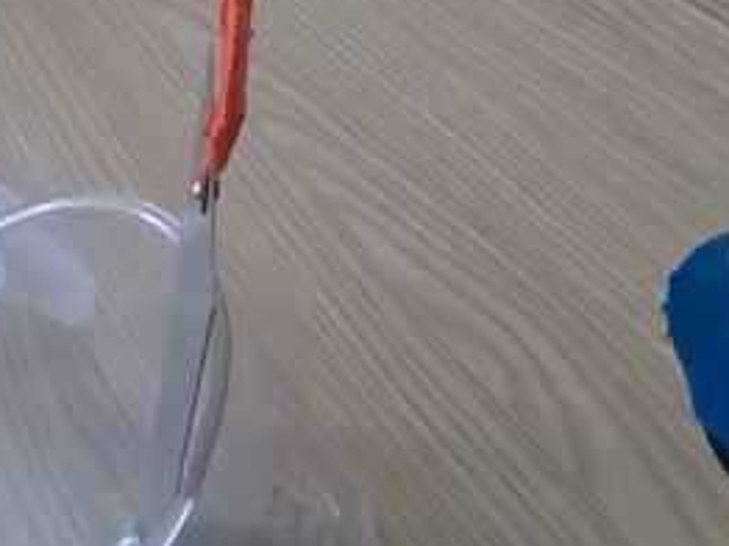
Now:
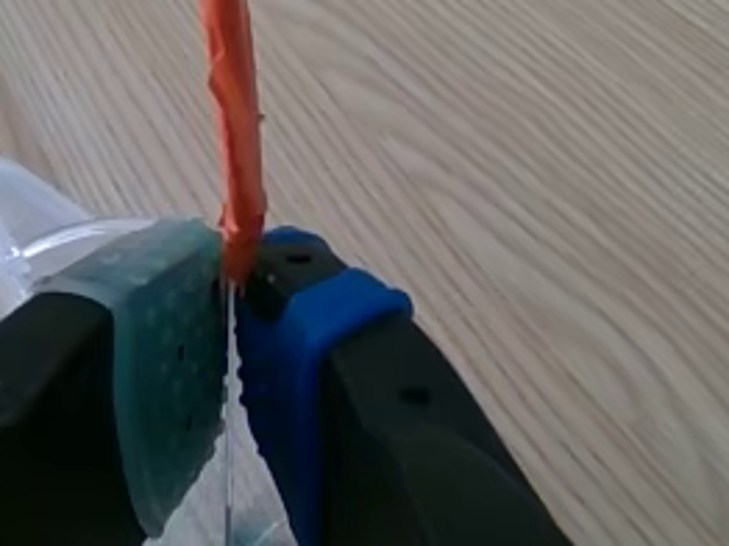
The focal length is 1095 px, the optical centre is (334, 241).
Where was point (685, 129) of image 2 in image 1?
[560, 158]
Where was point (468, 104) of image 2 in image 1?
[380, 142]
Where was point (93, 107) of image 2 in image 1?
[53, 153]
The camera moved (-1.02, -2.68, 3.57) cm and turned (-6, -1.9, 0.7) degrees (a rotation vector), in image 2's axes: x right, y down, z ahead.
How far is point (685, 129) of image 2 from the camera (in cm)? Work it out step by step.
In image 1: (560, 158)
Lens distortion: small
With the camera's turn undone = (560, 158) rotated by (6, 1.9, -0.7) degrees = (600, 37)
Parallax in y = 37 − 129 = -92 px
Pixels from centre = 37 − 241 = -204 px
Depth = (focal length × move down − pixels from centre × move ahead) ÷ parallax = (1095 × (-2.68) − (-204) × 3.57) ÷ (-92) = (-2934.6 − (-728.28)) ÷ (-92) = -2206.32 ÷ (-92) = 24.0 cm
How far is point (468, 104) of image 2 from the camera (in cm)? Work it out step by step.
In image 1: (380, 142)
Lens distortion: small
With the camera's turn undone = (380, 142) rotated by (6, 1.9, -0.7) degrees = (416, 24)
Parallax in y = 24 − 104 = -80 px
Pixels from centre = 24 − 241 = -217 px
Depth = (focal length × move down − pixels from centre × move ahead) ÷ parallax = (1095 × (-2.68) − (-217) × 3.57) ÷ (-80) = (-2934.6 − (-774.69)) ÷ (-80) = -2159.91 ÷ (-80) = 27.0 cm
